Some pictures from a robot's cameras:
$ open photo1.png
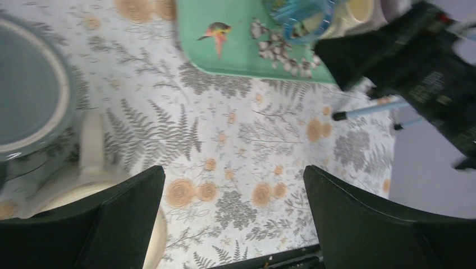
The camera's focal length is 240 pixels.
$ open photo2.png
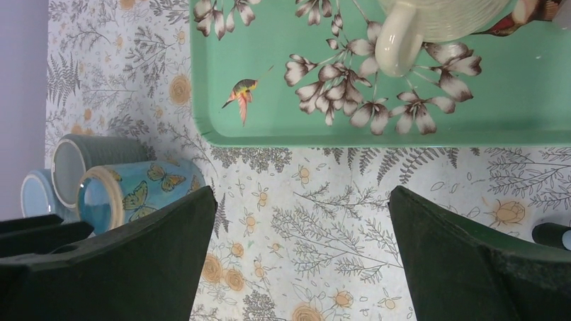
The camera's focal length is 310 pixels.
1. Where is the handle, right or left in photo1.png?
left
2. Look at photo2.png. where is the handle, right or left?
right
